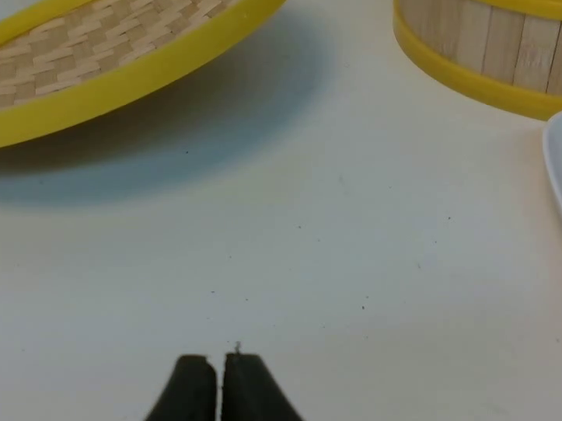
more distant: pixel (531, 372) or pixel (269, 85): Pixel (269, 85).
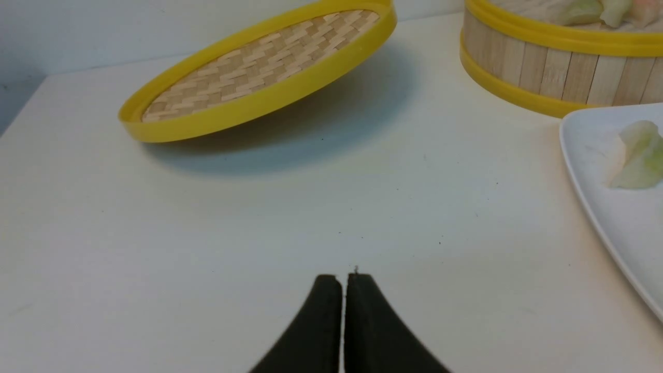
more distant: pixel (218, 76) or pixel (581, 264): Pixel (218, 76).
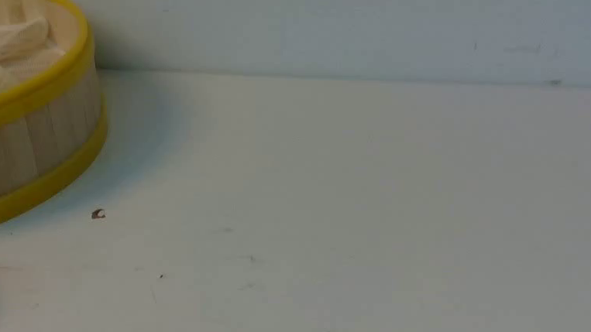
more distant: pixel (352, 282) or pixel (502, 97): Pixel (502, 97).
